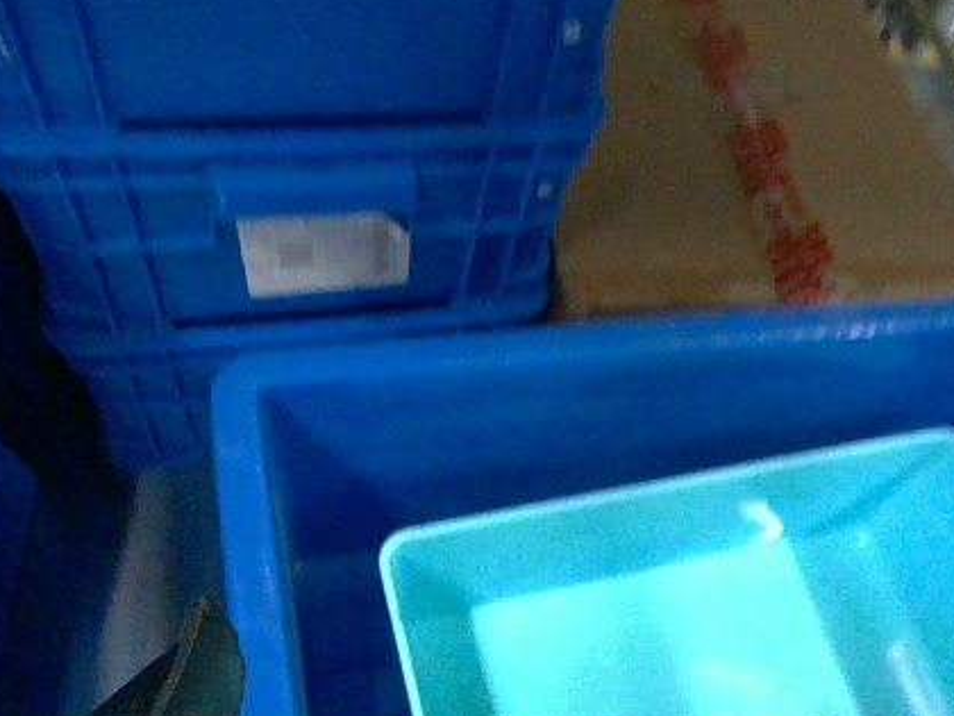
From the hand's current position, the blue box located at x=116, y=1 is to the left.
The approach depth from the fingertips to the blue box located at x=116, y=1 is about 343 mm.
